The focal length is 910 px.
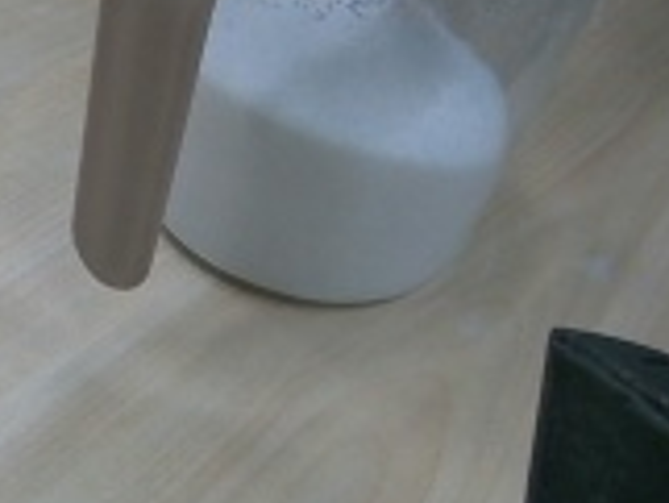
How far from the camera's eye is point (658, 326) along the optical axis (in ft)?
0.720

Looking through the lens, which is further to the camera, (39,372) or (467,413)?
(467,413)

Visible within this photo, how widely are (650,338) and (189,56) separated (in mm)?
134

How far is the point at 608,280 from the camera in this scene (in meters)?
0.226

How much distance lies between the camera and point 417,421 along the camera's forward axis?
18.2 centimetres

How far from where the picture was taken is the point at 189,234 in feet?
0.627

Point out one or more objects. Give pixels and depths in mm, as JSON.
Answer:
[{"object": "jug", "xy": [346, 130], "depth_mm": 169}, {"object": "beige handle", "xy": [139, 68], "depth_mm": 129}]

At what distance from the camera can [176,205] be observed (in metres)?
0.190

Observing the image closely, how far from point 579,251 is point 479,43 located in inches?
3.35

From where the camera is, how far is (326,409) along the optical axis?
178 mm

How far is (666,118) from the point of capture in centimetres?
28.3

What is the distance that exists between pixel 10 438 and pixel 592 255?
14.4cm

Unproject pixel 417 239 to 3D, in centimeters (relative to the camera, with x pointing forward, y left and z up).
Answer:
(19.2, -1.6, 0.2)

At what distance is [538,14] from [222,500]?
3.83 inches

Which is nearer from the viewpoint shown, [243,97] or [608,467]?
[608,467]

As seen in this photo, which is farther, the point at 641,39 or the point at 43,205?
the point at 641,39

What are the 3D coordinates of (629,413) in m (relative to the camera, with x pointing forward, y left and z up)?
(0.088, -0.026, -0.015)

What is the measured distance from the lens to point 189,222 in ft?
0.621
